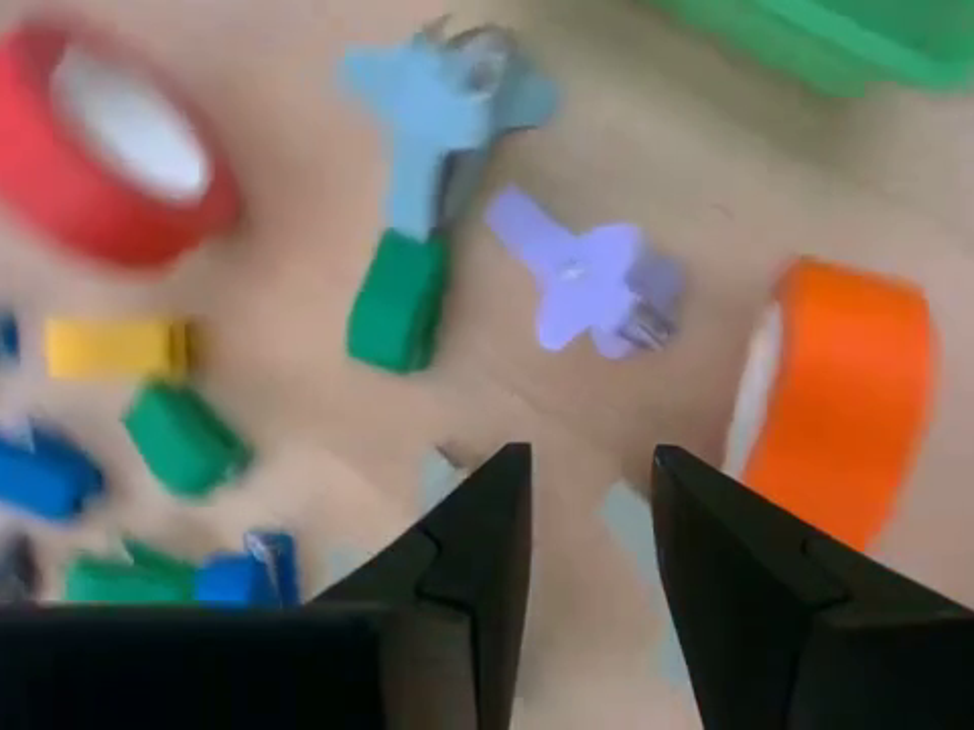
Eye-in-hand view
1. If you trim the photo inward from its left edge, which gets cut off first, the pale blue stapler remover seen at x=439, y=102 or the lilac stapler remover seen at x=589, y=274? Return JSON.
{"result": "the pale blue stapler remover"}
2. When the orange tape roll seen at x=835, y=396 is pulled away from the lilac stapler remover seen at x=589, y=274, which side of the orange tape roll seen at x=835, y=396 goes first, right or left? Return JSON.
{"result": "right"}
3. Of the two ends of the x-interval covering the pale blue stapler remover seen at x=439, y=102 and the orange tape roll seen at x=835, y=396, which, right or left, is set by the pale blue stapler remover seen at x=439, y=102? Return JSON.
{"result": "left"}
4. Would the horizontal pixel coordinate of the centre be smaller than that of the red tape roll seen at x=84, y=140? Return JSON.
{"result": "no"}
